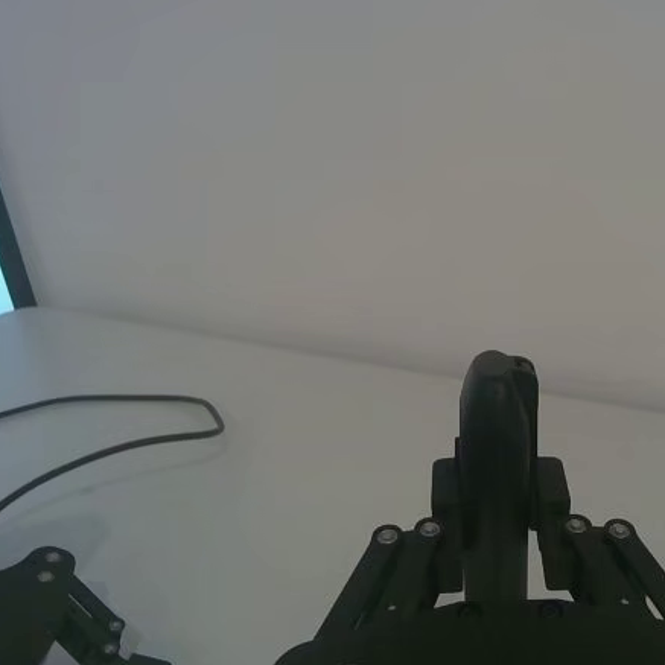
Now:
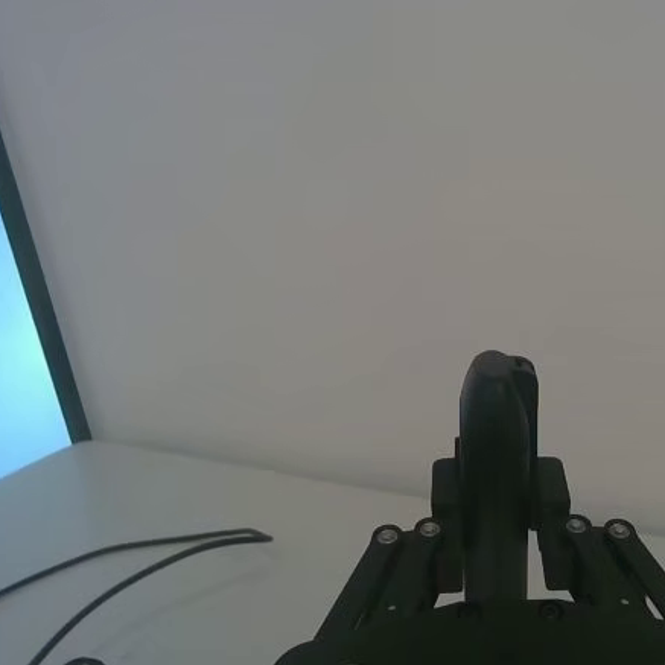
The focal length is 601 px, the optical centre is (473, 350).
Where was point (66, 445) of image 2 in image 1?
[7, 310]
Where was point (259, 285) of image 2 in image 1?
[224, 136]
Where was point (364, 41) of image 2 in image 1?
out of view
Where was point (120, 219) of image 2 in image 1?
[66, 53]
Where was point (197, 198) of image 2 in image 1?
[155, 32]
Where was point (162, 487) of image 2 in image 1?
[117, 349]
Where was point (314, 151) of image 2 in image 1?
out of view
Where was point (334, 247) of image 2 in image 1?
[308, 95]
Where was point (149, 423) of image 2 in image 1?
[101, 289]
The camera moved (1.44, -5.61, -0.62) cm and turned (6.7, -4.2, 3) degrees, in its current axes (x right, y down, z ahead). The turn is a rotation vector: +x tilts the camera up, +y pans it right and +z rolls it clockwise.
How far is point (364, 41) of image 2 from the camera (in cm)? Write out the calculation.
Same point in image 1: out of view, so can't triangulate
Depth ~ 46.6 cm
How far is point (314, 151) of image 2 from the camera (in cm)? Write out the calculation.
Same point in image 1: out of view, so can't triangulate
Depth ~ 51.4 cm
